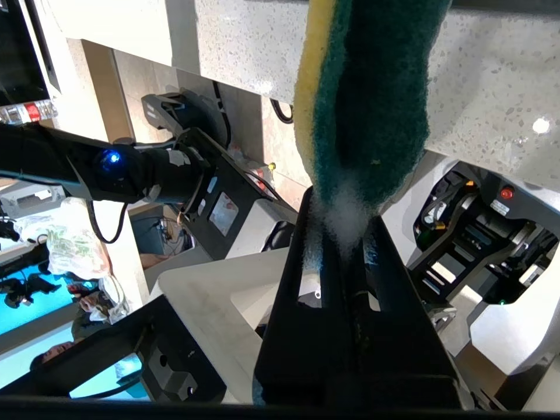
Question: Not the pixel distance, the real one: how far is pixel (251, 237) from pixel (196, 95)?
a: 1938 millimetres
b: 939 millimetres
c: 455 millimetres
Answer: a

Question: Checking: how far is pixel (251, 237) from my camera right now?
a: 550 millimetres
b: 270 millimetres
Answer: a

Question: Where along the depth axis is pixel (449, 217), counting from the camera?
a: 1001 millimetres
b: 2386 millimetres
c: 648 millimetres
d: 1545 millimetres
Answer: a

